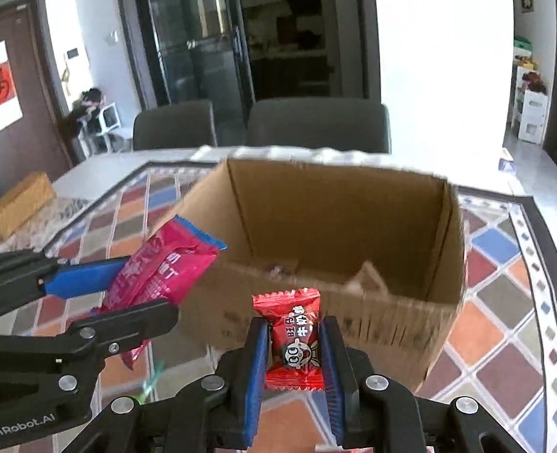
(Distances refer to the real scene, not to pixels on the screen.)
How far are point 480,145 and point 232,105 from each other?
1.372m

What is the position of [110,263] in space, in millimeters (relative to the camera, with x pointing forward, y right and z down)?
(154, -96, 20)

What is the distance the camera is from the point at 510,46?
2.637ft

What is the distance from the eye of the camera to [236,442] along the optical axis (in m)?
0.060

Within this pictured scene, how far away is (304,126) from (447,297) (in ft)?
2.003

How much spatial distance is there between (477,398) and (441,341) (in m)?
0.136

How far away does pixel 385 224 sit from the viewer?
28.6cm

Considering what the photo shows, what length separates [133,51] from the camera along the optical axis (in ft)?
5.180

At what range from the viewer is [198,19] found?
4.683 feet

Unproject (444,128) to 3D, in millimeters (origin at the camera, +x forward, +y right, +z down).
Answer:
(1170, 739, -454)

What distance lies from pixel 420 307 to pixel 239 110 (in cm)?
175.9

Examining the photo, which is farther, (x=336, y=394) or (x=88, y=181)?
(x=88, y=181)

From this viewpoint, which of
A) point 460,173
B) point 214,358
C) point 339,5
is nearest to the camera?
point 214,358

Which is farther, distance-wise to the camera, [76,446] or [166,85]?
[166,85]

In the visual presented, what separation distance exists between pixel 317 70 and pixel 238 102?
1.313 metres

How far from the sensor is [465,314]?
0.927 feet

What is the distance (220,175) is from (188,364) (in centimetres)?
20.3

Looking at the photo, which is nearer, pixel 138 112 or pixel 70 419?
pixel 70 419

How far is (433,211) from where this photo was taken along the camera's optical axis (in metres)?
0.253

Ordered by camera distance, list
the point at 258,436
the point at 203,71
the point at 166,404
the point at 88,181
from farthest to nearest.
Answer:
the point at 203,71 > the point at 88,181 > the point at 258,436 > the point at 166,404

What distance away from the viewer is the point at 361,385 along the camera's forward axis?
0.071 meters

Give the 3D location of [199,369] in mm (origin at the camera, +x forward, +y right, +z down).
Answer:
(283, -84, 147)

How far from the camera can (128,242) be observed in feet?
1.615
